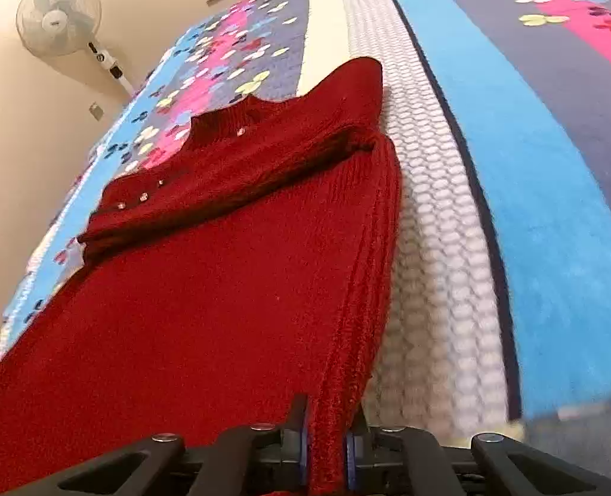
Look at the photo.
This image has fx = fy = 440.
Question: In this image, which is closer: the standing fan near (61, 17) or pixel (551, 422)?
Answer: pixel (551, 422)

Question: Give the 3D distance separating pixel (302, 28) and the standing fan near (61, 17).
Answer: 1.462 metres

Question: Say the depth of pixel (485, 83).
Answer: 0.476 metres

Question: Does pixel (304, 53) sit beyond the 1.4 metres mark from the camera? (yes/no)
Answer: no

